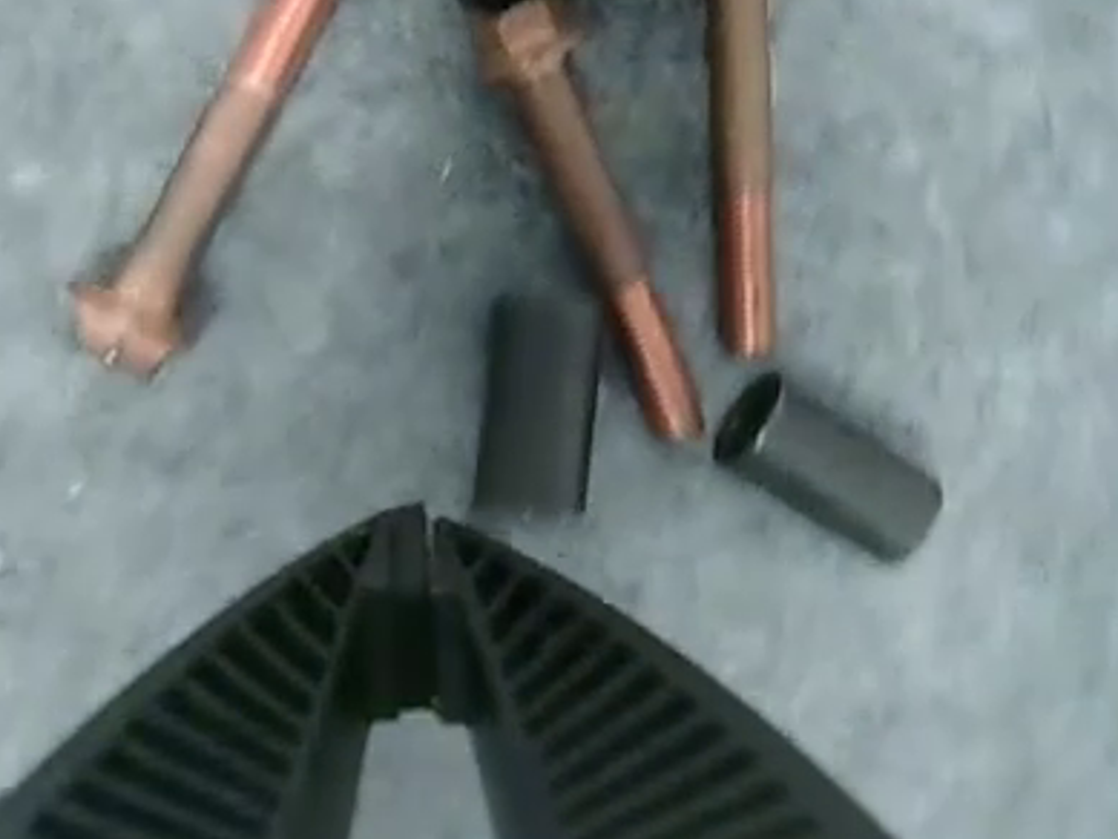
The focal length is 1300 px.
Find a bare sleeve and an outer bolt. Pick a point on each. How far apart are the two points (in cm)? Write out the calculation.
Bare sleeve: at (538, 397), depth ~ 17.9 cm
Outer bolt: at (742, 113), depth ~ 18.1 cm
Offset across the image ~ 4.8 cm
Depth offset = 18.1 - 17.9 = 0.2 cm
Straight-line distance = sqrt(offset across the image**2 + depth offset**2) = sqrt(4.8**2 + 0.2**2) = 4.8 cm
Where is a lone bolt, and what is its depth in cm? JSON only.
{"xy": [211, 156], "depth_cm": 17.0}
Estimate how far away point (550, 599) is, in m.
0.115
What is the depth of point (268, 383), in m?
0.180
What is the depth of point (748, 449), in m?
0.191
